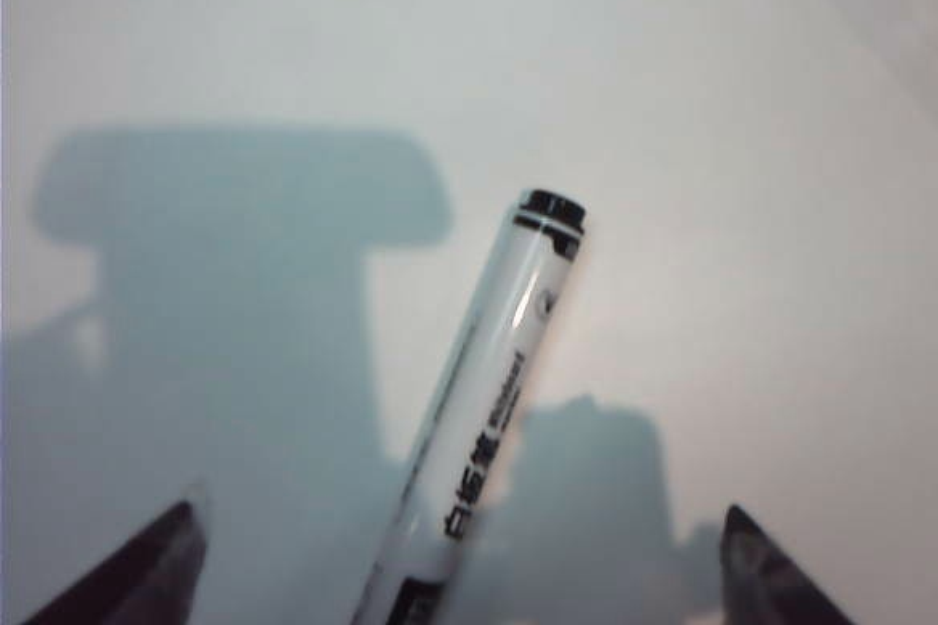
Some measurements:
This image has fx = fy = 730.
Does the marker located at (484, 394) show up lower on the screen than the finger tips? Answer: no
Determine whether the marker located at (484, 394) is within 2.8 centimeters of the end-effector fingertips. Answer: no
